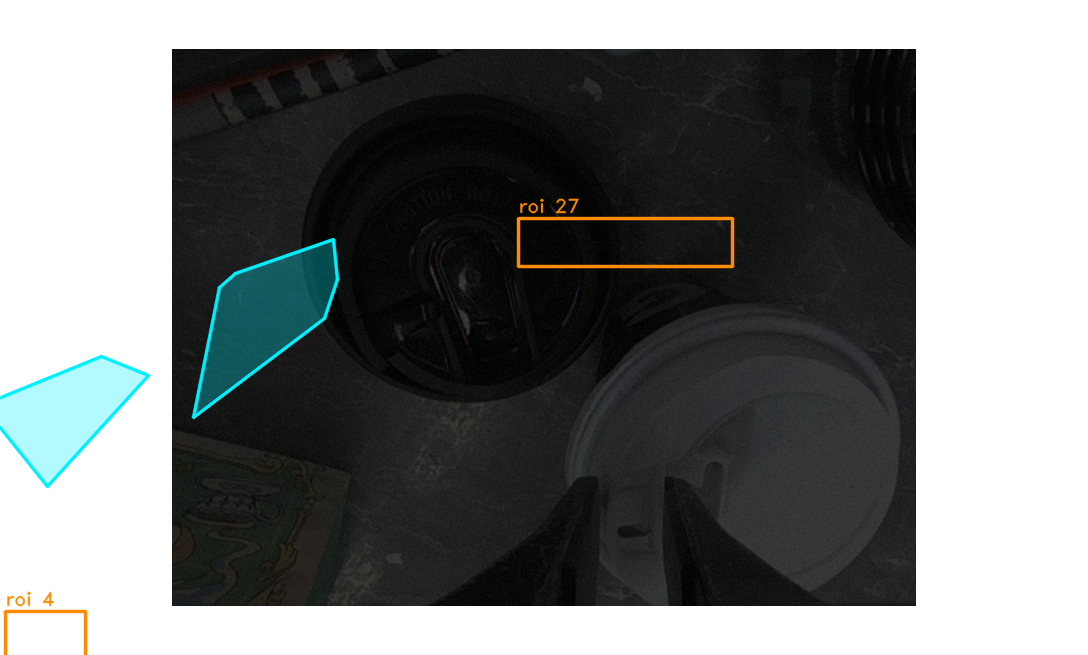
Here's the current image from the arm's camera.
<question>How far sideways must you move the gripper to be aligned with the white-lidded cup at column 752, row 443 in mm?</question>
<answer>29mm right.</answer>
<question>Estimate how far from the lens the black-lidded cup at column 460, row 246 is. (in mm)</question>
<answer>Roughly 172mm.</answer>
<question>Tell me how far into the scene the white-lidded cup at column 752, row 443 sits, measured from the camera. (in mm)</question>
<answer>Roughly 155mm.</answer>
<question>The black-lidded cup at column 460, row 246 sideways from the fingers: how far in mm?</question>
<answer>46mm left.</answer>
